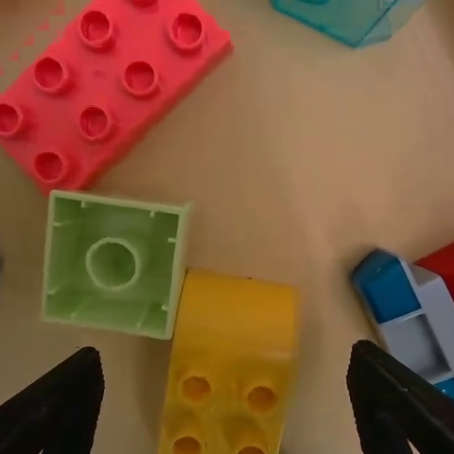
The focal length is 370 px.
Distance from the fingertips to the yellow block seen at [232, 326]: 1 cm.
